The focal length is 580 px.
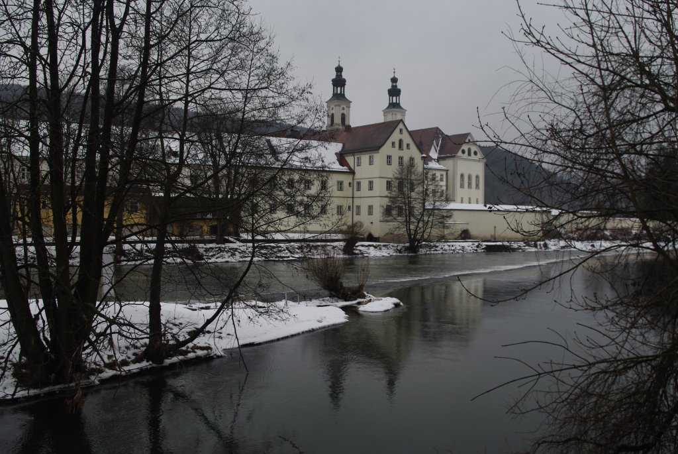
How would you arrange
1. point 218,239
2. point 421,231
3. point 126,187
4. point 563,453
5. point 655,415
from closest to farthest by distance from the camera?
point 655,415 → point 563,453 → point 126,187 → point 218,239 → point 421,231

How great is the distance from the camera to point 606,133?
18.6 feet

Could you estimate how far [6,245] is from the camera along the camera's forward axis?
9.59 metres

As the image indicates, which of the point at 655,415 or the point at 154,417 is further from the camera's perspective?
the point at 154,417

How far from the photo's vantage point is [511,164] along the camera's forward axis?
536 cm

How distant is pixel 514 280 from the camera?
2880 cm

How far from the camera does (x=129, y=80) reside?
10.1 metres

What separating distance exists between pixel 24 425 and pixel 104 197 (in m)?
4.07

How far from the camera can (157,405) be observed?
999 centimetres

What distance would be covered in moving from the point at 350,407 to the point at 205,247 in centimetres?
2786

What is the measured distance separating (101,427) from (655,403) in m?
7.79

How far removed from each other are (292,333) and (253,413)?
6.03 m

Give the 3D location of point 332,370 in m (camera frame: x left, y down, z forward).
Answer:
(0.13, 3.05, 12.24)

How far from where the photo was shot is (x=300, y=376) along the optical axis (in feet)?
38.6

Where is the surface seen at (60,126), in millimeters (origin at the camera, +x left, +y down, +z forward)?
(4537, -1629, 9406)

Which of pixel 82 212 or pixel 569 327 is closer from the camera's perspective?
pixel 82 212

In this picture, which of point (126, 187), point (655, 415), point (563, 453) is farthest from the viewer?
point (126, 187)

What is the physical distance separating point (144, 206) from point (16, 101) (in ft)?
25.5

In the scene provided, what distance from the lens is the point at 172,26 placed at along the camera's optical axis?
10.2m

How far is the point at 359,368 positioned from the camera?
12414 millimetres

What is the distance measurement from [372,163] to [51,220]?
5146 centimetres

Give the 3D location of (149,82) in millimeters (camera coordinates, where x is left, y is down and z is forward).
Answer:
(3394, -2583, 10328)

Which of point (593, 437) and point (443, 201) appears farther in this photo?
point (443, 201)
